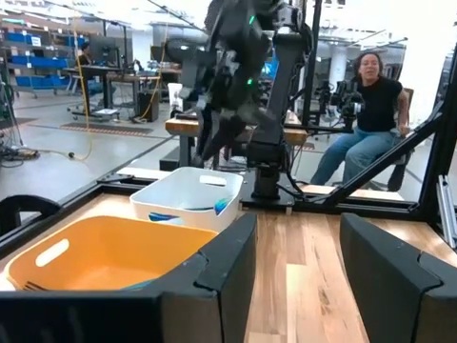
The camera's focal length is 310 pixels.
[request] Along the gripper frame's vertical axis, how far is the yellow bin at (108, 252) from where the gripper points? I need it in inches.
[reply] The gripper's vertical error to the yellow bin at (108, 252), expressed in its own frame, is 7.6 in down.
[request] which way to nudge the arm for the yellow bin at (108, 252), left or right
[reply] In this image, the yellow bin sits on the gripper's left.
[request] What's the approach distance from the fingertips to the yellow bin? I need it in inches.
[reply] In the gripper's forward direction, the gap from the tips to the yellow bin measures 10.5 in.
